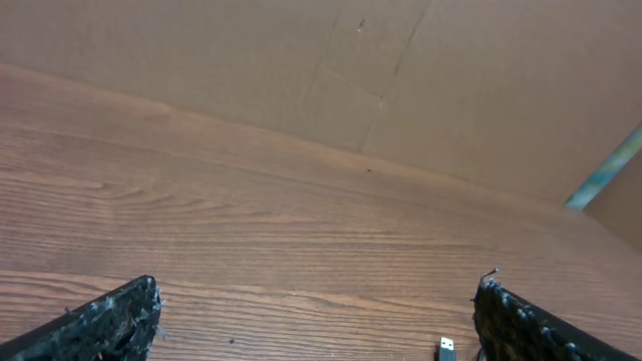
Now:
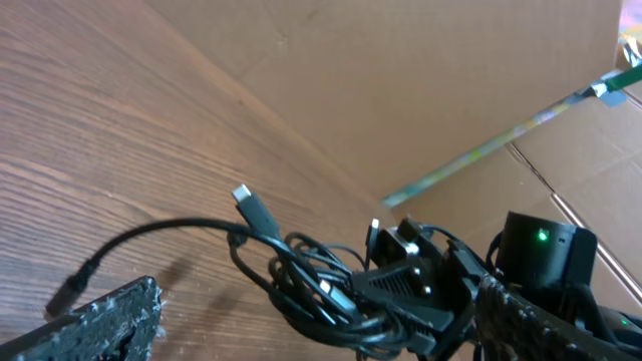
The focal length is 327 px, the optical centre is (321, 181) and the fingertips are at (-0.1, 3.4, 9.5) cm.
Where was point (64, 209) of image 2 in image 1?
[267, 315]
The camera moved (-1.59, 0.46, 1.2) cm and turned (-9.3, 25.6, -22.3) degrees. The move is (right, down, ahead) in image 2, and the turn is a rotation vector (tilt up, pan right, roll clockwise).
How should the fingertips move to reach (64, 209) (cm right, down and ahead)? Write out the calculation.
In image 1: (267, 315)
Lens distortion: small, but the point shifts too little to triangulate reliably
Depth by eye ≈ 22.8 cm
Right of the camera ≈ -18.2 cm
Down from the camera ≈ 2.0 cm
From the fingertips = (right, down, depth) − fingertips = (-18.2, 2.0, 22.8) − (-0.1, 3.4, 9.5) = (-18.1, -1.4, 13.3) cm
Would closing now pinch that exact spot? no
